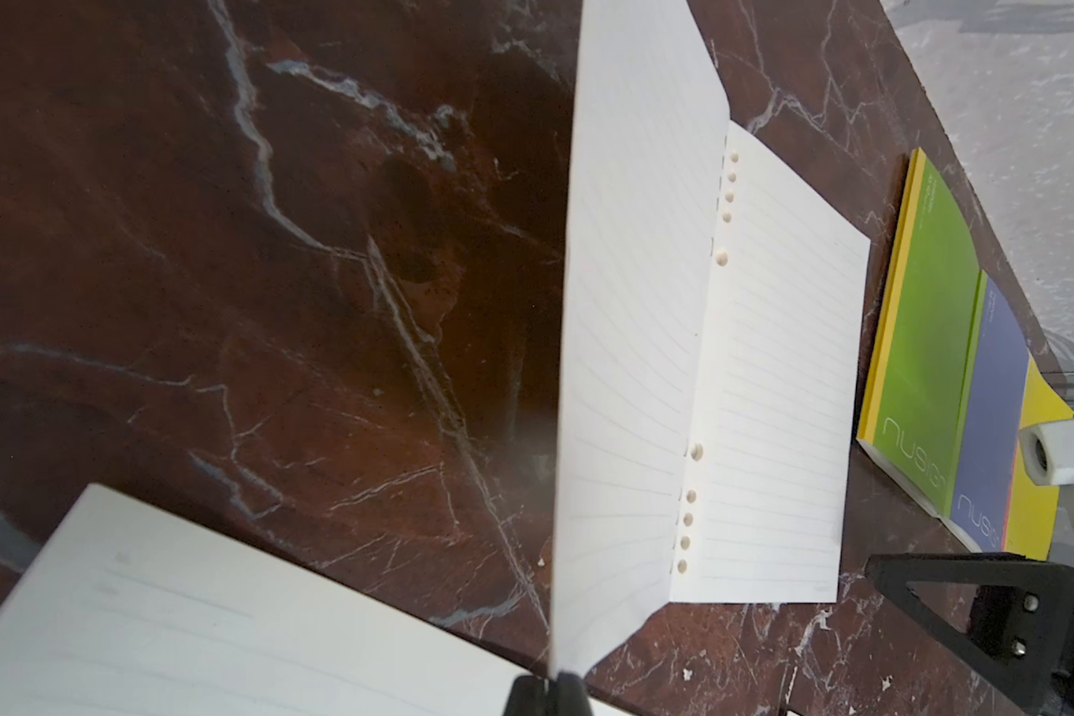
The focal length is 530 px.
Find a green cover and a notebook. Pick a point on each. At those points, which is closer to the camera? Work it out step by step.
Green cover: at (922, 406), depth ~ 37.5 cm
Notebook: at (192, 710), depth ~ 12.9 cm
Comparison: 12.9 < 37.5
Closer: notebook
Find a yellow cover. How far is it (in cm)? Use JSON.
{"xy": [1032, 513], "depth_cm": 54.4}
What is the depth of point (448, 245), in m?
0.170
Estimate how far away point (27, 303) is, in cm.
11.3
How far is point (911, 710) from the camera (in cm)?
38.7
